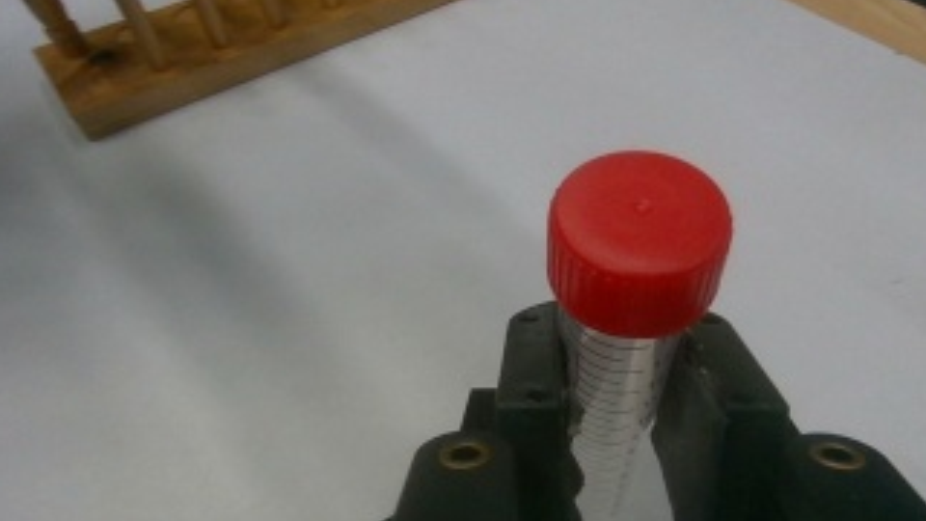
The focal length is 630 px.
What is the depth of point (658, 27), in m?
0.35
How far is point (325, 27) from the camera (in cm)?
33.0
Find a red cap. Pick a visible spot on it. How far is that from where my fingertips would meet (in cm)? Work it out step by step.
Where the fingertips would meet: at (601, 360), depth ≈ 11.2 cm
Red cap: at (640, 215), depth ≈ 6.3 cm
Forward = object depth - fingertip depth = 6.3 - 11.2 = -4.9 cm
Right of the fingertips ≈ 0.0 cm
Down from the fingertips ≈ -1.7 cm
Total distance = sqrt(forward^2 + right^2 + down^2) = sqrt((-4.9)^2 + 0.0^2 + (-1.7)^2) = 5.2 cm
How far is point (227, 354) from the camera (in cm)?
22.5
